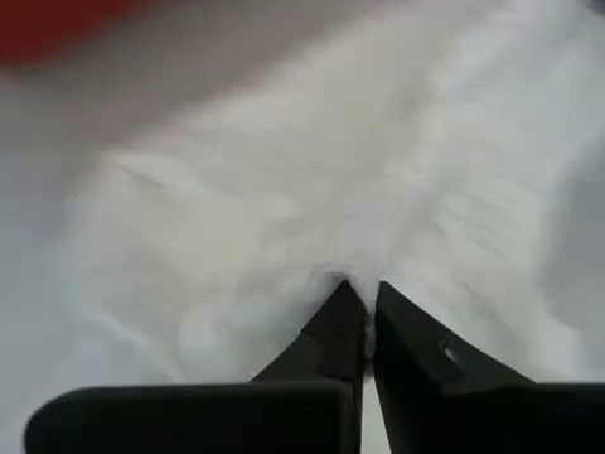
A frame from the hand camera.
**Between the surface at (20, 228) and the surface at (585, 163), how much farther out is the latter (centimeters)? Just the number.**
13.2

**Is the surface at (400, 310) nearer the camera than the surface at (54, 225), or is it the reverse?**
surface at (400, 310)

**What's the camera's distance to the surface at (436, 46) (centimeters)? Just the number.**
43.2

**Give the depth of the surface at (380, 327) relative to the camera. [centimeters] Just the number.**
8.5

